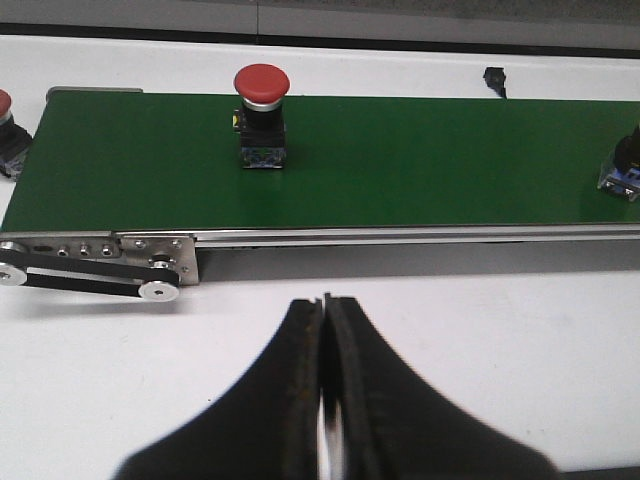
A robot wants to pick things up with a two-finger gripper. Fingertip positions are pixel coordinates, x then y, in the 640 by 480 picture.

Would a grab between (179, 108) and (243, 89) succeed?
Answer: No

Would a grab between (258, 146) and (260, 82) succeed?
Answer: Yes

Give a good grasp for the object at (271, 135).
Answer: [[225, 120], [298, 107]]

